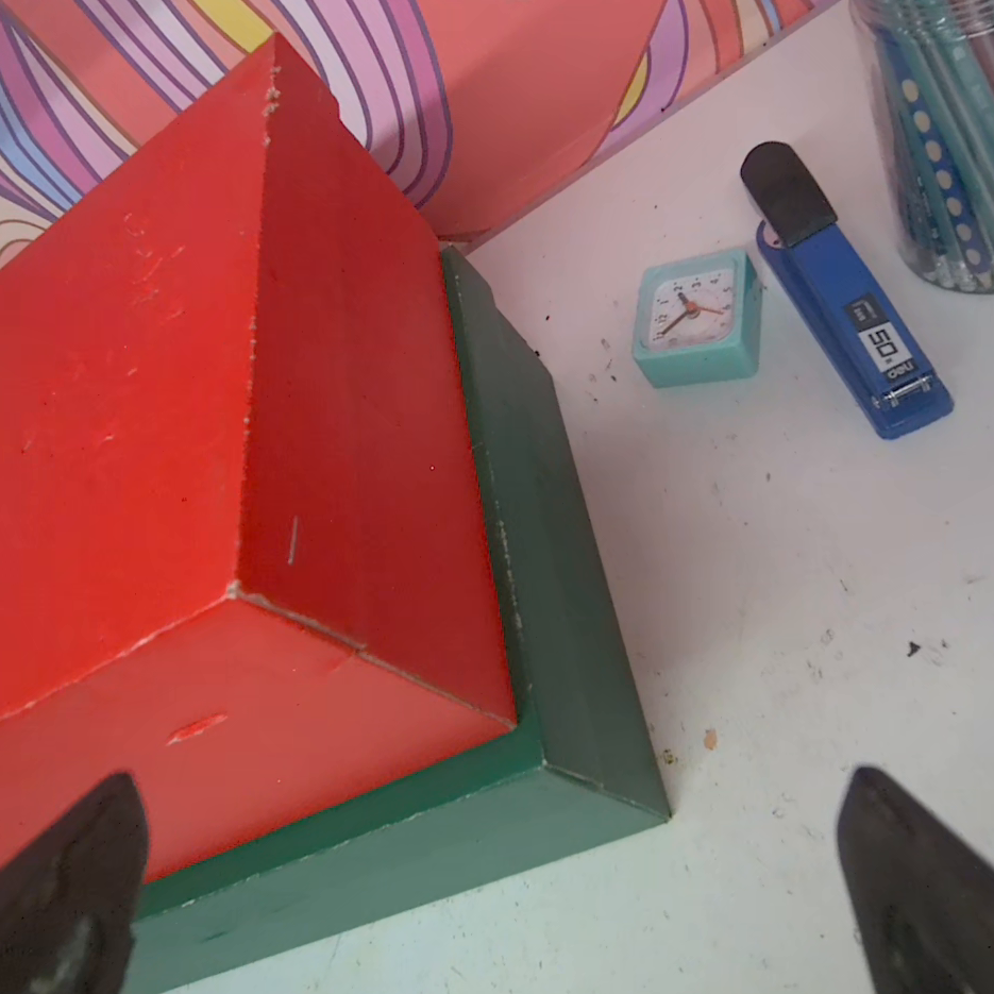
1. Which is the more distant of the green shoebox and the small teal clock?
The small teal clock.
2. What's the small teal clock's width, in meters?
About 0.07 metres.
